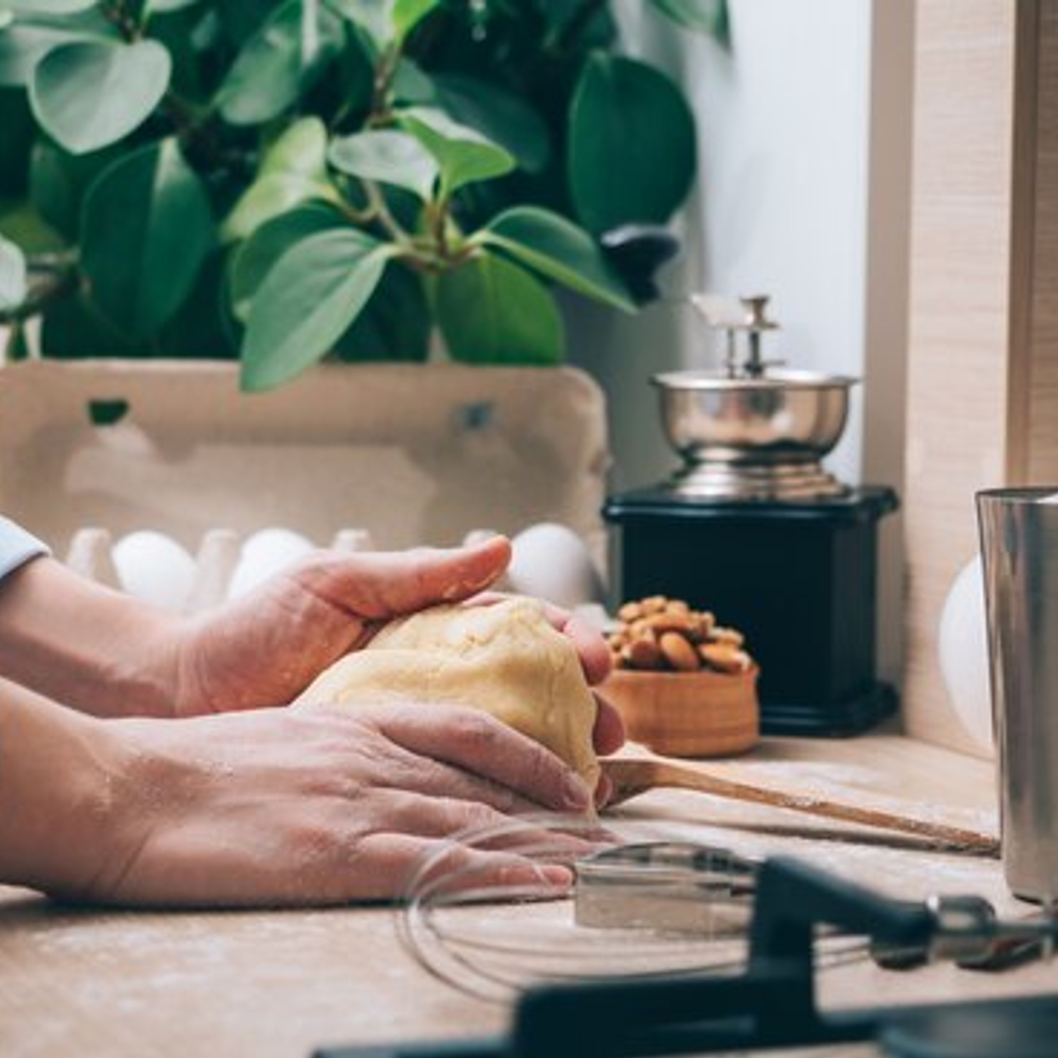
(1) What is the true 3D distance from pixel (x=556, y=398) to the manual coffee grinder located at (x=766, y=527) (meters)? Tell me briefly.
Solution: Straight line: 0.35 m.
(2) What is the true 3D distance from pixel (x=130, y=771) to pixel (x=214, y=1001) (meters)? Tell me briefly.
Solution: Straight line: 0.14 m.
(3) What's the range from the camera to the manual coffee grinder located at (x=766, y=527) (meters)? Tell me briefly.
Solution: About 1.84 m from the camera.
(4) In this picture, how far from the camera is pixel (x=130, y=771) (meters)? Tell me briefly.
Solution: Roughly 1.34 m.
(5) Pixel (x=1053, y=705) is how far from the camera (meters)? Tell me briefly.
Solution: Roughly 1.35 m from the viewpoint.
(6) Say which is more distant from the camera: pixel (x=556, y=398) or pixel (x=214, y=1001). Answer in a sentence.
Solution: Pixel (x=556, y=398) is more distant.
